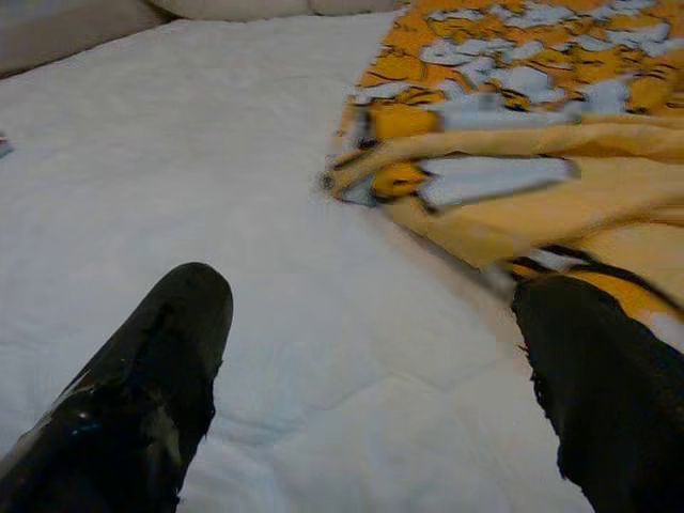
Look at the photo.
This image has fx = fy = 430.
Operator: how far is the surface at (x=266, y=343) from the surface at (x=548, y=150) in real life
Answer in a sentence.
Robot: It's about 26.9 cm.
Operator: Work out how far the surface at (x=322, y=292) is from the camera's viewpoint. Answer in a sentence.
Robot: The surface at (x=322, y=292) sits about 31.1 cm away.
Operator: The surface at (x=446, y=247) and the surface at (x=177, y=305): which one is nearer to the camera? Answer in a sentence.
Robot: The surface at (x=177, y=305) is closer to the camera.
Operator: Depth check: which is nearer the camera, the surface at (x=266, y=343) or the surface at (x=548, y=150)? Answer in a sentence.
Robot: Pretty sure it's the surface at (x=266, y=343).
Operator: Could you check which is nearer to the camera, the surface at (x=217, y=99) or the surface at (x=321, y=388)? Tell me briefly.
Robot: The surface at (x=321, y=388), by the look of it.
